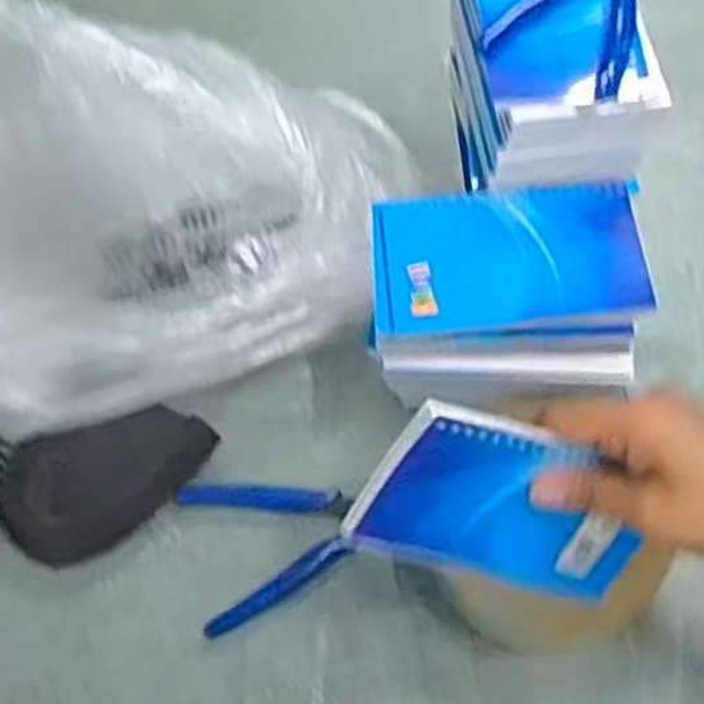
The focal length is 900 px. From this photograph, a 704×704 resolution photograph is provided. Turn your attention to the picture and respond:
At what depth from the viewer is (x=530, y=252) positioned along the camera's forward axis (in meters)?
0.461

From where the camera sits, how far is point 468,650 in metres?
0.476

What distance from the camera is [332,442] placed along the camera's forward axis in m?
0.540

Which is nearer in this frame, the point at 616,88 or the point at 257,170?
the point at 616,88

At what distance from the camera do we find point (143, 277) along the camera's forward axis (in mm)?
599

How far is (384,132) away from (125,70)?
153 mm

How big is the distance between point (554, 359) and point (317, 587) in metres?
0.183

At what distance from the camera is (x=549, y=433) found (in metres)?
0.360

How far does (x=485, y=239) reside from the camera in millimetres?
467

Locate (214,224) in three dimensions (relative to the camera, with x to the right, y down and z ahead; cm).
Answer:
(-9.0, -8.3, 62.2)

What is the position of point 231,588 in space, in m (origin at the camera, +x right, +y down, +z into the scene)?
(-0.066, 0.132, 0.504)

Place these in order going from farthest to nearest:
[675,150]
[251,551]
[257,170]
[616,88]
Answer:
1. [675,150]
2. [257,170]
3. [251,551]
4. [616,88]

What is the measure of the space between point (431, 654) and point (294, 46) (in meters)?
0.498

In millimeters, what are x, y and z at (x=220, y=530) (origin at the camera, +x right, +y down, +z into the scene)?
(-74, 102, 519)

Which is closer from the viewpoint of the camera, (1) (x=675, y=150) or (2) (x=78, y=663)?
(2) (x=78, y=663)

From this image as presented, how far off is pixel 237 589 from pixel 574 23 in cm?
34.9

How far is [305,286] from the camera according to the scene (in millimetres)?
518

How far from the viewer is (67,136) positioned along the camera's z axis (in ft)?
1.858

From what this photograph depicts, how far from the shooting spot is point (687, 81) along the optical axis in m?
0.676

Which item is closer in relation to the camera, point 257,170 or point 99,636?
point 99,636

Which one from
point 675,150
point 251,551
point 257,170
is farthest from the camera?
point 675,150

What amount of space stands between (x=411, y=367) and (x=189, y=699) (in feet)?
0.693

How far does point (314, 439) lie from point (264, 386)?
4.9 cm
